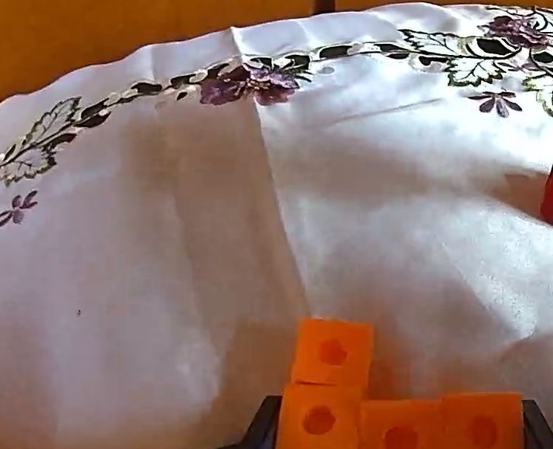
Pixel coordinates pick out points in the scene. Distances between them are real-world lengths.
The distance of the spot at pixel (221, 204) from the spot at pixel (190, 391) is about 8 centimeters.
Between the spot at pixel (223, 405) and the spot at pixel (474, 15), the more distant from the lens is the spot at pixel (474, 15).
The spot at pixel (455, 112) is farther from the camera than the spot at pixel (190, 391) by 9 centimeters.
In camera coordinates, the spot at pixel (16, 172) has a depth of 25 centimeters.
